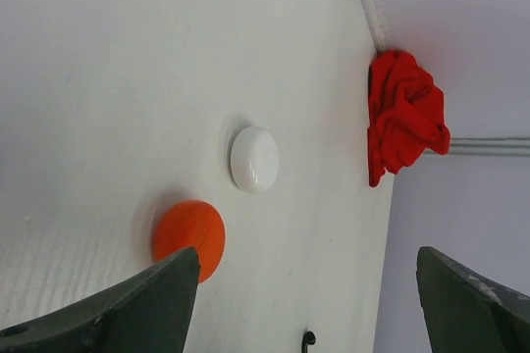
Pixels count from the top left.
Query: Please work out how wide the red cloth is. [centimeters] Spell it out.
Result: Twelve centimetres.
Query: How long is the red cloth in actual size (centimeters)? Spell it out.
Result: Nineteen centimetres.
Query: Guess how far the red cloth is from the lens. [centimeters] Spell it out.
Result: Sixty-one centimetres.
